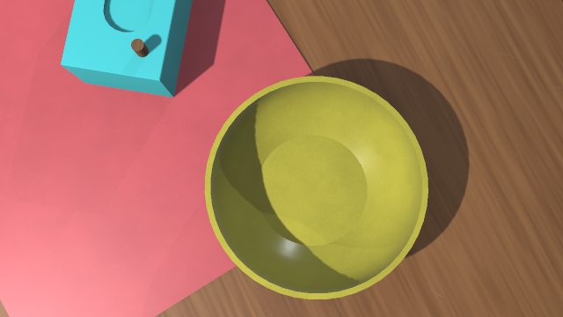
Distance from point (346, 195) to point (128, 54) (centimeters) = 16
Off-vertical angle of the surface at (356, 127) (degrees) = 48
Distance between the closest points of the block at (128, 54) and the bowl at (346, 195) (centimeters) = 5
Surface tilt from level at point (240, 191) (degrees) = 39
